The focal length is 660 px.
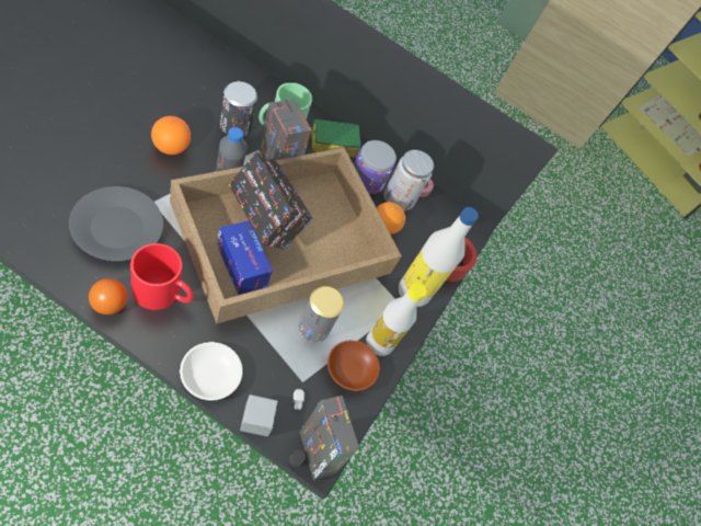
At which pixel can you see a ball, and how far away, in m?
(107,296), 1.201 m

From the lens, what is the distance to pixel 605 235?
2602mm

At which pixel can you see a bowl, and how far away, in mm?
(210, 370), 1243 mm

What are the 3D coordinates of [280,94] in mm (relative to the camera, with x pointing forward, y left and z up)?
(1541, 162, 391)

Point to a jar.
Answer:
(375, 164)

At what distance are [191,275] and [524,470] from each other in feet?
4.05

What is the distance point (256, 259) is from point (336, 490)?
832 mm

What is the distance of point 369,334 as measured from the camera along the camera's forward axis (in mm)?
1348

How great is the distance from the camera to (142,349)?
1234 mm

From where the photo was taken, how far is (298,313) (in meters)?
1.35

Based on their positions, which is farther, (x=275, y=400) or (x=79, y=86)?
(x=79, y=86)

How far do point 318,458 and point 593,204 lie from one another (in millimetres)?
1929

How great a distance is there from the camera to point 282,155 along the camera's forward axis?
1.44 metres

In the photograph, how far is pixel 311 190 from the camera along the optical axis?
1.52m

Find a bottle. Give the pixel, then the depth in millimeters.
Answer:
[231,150], 1393 millimeters

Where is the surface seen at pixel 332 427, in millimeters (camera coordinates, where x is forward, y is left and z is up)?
(1067, 29, -265)

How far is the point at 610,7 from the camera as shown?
2362mm

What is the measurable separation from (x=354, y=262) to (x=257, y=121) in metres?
0.43

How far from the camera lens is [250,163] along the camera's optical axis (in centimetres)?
137.5

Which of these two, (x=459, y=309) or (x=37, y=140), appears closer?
(x=37, y=140)
